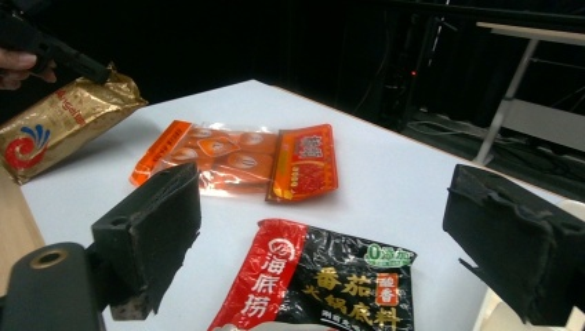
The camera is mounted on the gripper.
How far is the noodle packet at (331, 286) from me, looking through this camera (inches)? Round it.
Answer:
10in
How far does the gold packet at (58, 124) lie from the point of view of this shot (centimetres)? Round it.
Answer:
39cm
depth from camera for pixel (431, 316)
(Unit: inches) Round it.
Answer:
10in
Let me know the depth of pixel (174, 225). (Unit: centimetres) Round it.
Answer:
8cm
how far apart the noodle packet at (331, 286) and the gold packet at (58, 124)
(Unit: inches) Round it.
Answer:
16in
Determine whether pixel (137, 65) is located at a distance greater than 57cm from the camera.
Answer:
Yes
